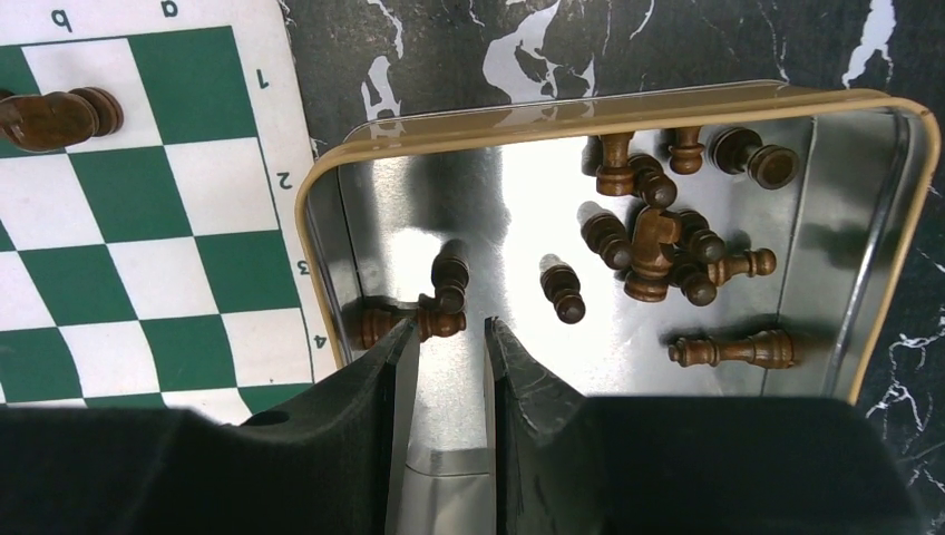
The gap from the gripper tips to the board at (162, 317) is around 14.4cm.
